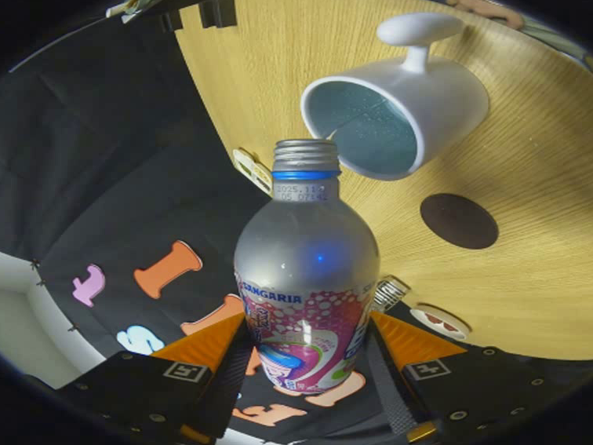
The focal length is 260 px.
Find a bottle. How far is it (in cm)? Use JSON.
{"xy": [305, 253], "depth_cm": 9.0}
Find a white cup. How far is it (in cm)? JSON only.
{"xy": [423, 96], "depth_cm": 7.8}
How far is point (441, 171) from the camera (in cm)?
17.2
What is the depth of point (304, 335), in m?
0.098
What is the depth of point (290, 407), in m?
0.602
